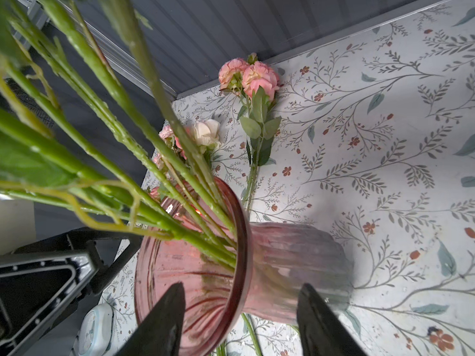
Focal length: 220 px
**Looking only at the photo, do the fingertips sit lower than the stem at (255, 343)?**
no

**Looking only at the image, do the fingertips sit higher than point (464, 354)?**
yes

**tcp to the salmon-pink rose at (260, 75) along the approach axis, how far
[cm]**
39.0 cm

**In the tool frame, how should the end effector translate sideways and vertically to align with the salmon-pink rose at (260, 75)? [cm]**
right by 4.1 cm and up by 5.5 cm

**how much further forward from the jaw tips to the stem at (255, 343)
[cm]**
10.1 cm

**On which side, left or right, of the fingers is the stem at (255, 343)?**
right

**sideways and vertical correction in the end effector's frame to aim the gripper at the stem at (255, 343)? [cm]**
right by 2.2 cm and down by 23.8 cm

